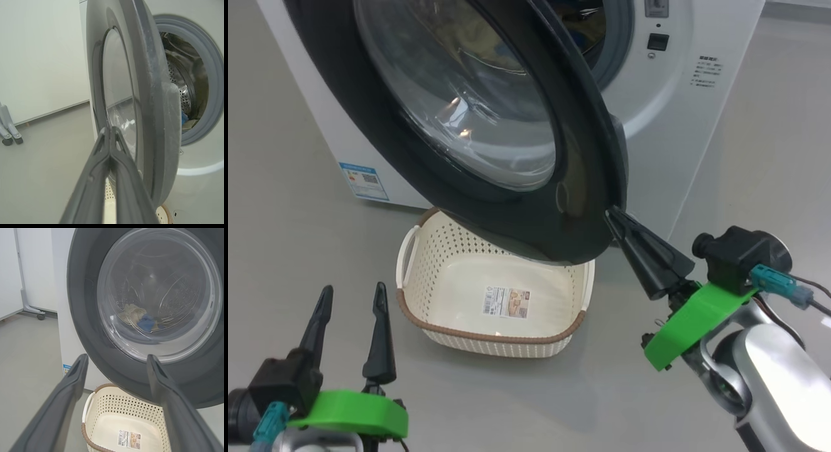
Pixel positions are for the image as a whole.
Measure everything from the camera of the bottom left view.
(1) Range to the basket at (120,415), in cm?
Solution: It's 60.5 cm away.
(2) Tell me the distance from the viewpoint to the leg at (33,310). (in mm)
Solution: 1304 mm from the camera.
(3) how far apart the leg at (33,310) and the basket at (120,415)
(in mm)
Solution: Best guess: 1136 mm.
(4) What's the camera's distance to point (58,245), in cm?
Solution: The depth is 40.4 cm.
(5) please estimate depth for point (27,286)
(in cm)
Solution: Around 120.9 cm.
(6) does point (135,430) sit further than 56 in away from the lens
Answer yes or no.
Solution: no
